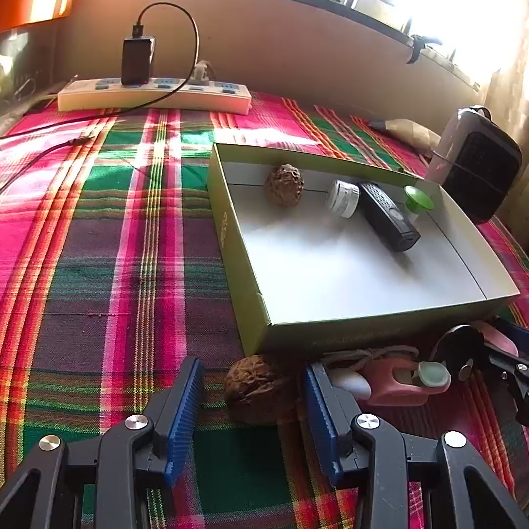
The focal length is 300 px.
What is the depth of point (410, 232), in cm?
20.0
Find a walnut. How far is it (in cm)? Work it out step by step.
Location: (283, 186)
Edges: (266, 179), (302, 191)
Size in the image = sqrt((302 - 266)**2 + (191 - 179)**2) = 38 px
True size ~ 2.6 cm
Depth = focal length * true size / size in the image = 300 * 2.6 / 38 = 20.5 cm
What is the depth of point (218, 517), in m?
0.090
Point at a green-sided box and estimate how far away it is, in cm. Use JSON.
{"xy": [316, 281], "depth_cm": 17.5}
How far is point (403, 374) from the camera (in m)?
0.126
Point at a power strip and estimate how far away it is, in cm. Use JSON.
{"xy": [99, 92], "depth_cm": 27.5}
